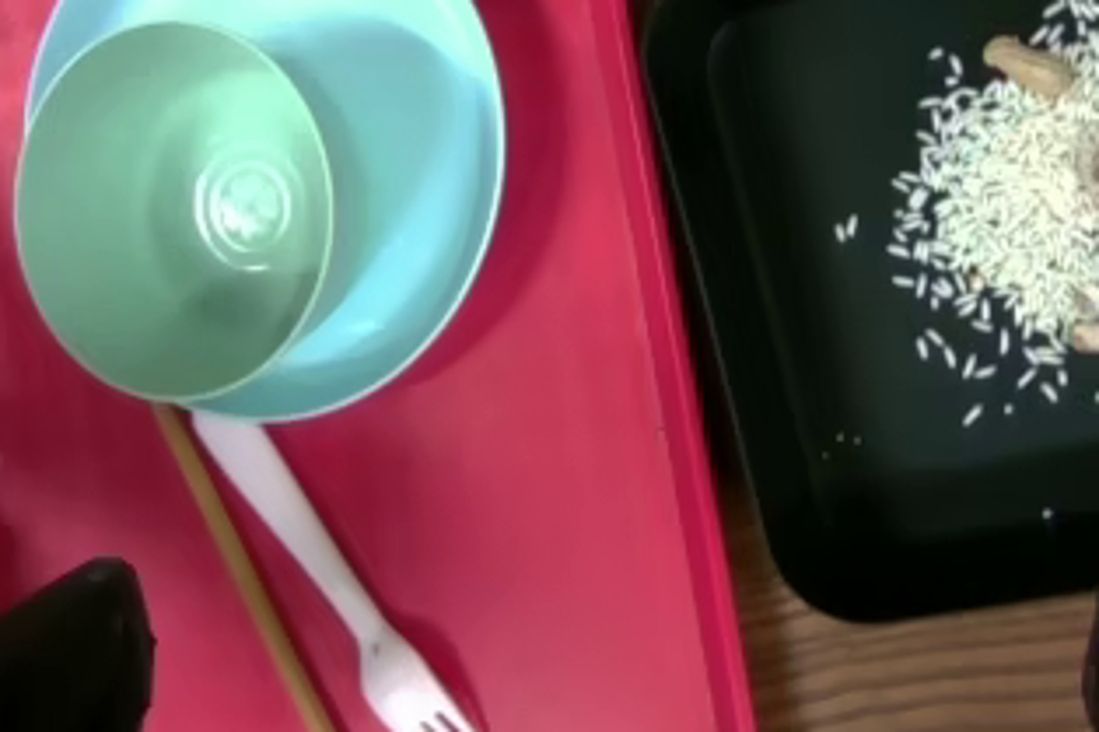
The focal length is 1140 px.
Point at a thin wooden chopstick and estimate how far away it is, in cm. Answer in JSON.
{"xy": [320, 726], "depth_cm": 38.8}
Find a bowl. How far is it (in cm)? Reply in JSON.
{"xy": [173, 197], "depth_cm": 40.3}
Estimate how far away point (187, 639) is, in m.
0.409
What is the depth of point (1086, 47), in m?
0.318
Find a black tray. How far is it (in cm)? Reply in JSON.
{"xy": [925, 513], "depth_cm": 33.4}
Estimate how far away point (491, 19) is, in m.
0.372
